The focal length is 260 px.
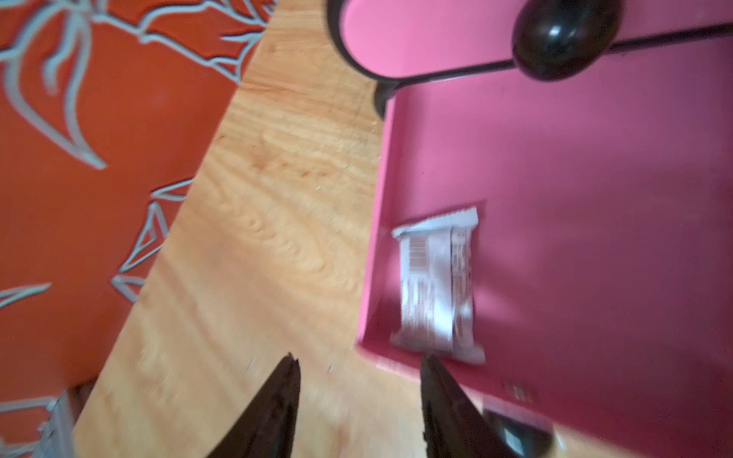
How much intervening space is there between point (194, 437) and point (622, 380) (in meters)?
0.337

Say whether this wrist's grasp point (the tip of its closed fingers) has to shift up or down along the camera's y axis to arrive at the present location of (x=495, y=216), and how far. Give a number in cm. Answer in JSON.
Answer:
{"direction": "up", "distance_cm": 5.5}

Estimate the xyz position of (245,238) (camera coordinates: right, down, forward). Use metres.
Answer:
(-0.123, 0.015, 0.277)

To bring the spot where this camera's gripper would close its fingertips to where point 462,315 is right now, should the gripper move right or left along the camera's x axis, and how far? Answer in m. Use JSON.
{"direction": "right", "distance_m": 0.059}

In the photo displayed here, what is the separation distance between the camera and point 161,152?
1.206 ft

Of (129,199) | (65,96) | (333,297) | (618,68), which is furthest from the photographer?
(129,199)

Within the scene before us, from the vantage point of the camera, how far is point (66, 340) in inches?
14.51

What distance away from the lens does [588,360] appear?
0.412ft

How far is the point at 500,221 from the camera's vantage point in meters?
0.150

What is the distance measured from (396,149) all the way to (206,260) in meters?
0.253

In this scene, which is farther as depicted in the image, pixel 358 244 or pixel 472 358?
pixel 358 244

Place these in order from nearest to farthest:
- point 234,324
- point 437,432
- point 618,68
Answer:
point 437,432, point 618,68, point 234,324

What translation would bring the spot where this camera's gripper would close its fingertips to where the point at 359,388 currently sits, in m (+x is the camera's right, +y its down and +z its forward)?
(0.000, 0.062, 0.093)

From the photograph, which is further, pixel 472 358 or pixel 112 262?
pixel 112 262

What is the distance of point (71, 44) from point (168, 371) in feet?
1.131

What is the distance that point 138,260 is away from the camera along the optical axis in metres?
0.399

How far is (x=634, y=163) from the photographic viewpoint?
0.421 feet

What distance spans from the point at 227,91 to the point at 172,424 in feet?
1.343

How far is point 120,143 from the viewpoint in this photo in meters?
0.329

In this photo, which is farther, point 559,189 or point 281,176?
point 281,176

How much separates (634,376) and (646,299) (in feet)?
0.111

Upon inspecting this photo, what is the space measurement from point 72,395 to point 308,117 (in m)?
0.530

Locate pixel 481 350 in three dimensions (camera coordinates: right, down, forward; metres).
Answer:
(0.068, 0.065, 0.142)

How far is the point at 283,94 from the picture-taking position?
29.9 cm

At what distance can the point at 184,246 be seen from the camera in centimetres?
32.4

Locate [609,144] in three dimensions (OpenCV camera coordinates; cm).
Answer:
(13.1, -3.8, 13.4)

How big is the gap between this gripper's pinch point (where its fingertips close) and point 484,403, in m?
0.067
